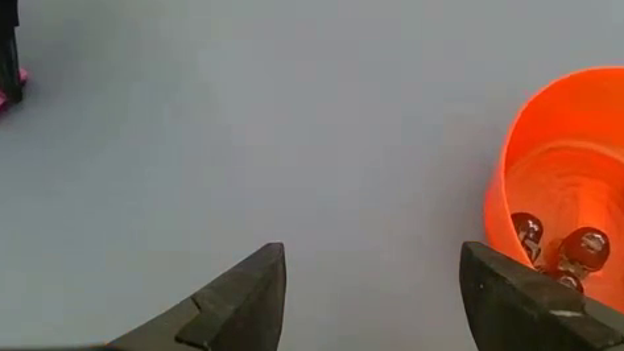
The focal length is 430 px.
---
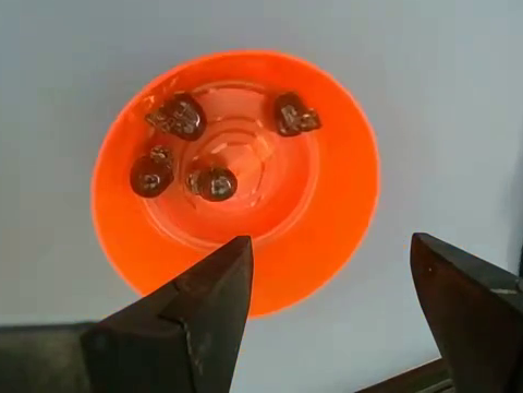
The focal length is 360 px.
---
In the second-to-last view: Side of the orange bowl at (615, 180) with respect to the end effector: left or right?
right
